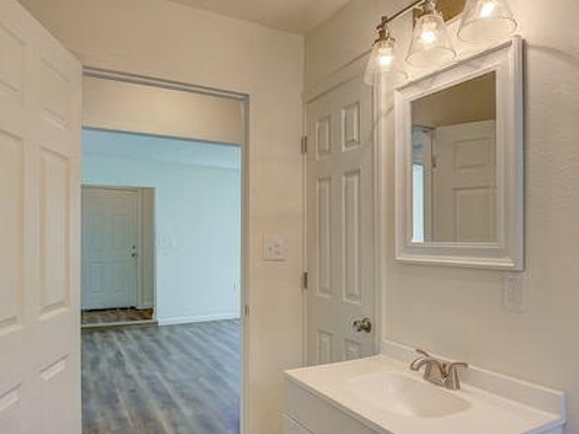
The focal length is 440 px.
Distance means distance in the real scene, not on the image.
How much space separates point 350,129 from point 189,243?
4.88 m

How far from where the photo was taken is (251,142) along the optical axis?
7.72ft

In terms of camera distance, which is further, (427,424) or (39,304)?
(39,304)

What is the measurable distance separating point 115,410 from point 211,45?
2.67 meters

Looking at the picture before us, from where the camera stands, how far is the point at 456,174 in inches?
59.2

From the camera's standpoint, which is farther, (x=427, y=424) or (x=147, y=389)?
(x=147, y=389)

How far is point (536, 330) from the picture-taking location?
1.22 m

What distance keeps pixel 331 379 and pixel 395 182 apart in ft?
2.56

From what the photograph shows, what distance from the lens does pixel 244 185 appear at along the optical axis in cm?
239

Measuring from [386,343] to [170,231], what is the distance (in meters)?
5.07

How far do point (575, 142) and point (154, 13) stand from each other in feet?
6.17

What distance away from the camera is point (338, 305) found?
213 centimetres

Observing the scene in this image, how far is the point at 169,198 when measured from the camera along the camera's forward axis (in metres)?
6.43

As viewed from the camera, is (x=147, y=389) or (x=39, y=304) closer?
(x=39, y=304)

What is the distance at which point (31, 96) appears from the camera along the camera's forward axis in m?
1.59

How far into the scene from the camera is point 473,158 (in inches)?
56.4

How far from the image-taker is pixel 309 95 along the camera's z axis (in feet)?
7.80

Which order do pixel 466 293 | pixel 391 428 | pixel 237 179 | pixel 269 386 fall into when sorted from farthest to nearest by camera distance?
pixel 237 179
pixel 269 386
pixel 466 293
pixel 391 428

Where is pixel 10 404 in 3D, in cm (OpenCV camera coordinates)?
(-87, 59, 147)

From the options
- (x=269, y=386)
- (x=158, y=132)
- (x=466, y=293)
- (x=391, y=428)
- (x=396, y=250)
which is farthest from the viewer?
(x=158, y=132)

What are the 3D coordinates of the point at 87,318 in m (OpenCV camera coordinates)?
(-2.83, 1.44, 6.55)

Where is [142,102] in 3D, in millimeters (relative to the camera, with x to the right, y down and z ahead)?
(-1031, -817, 3267)

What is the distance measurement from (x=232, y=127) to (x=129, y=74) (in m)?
1.63
